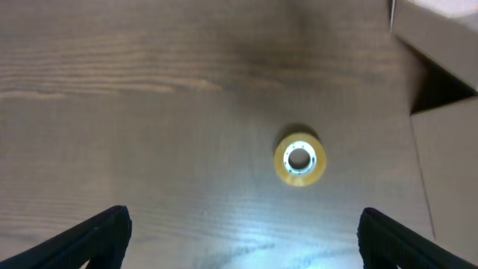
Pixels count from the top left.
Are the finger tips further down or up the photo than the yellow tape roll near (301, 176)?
down

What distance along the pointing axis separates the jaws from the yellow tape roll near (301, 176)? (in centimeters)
14.3 centimeters

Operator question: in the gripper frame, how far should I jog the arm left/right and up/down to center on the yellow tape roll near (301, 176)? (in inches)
2.6 inches to the right and 3.2 inches down

